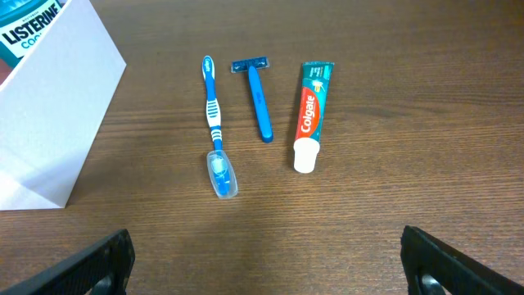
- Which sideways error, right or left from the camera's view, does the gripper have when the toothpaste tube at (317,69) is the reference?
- left
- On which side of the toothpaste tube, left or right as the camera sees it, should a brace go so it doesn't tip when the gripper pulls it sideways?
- left
